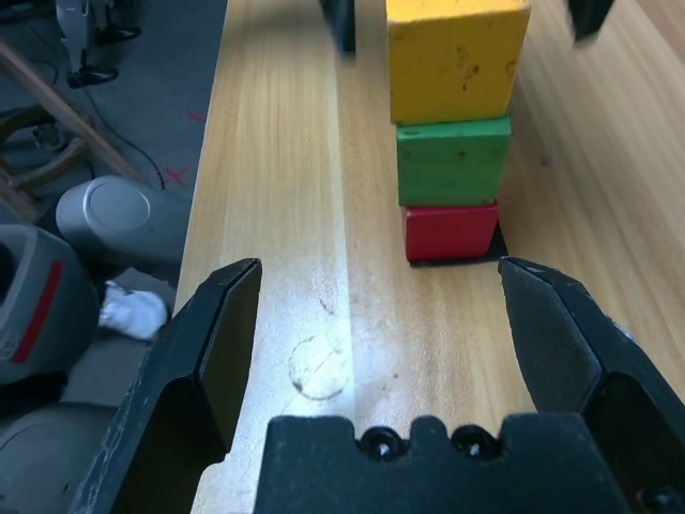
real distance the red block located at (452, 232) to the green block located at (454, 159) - 4.5 centimetres
